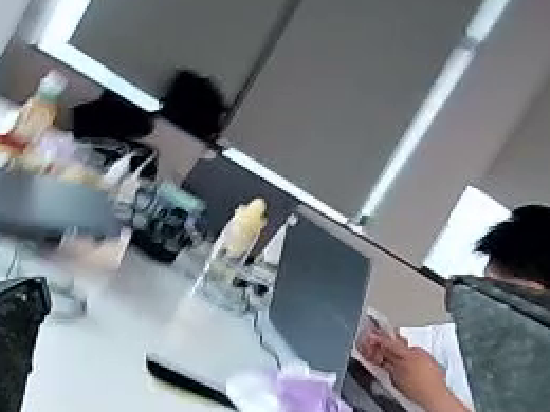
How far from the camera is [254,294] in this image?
4.408 ft

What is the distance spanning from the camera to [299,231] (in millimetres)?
1168

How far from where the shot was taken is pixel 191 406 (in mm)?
638

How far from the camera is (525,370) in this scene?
0.077 meters

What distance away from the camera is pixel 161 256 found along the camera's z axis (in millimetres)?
1170

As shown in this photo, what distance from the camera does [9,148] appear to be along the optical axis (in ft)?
3.632

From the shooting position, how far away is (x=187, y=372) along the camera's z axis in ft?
2.363

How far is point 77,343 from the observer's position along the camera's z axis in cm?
62.3

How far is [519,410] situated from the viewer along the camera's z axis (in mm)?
79
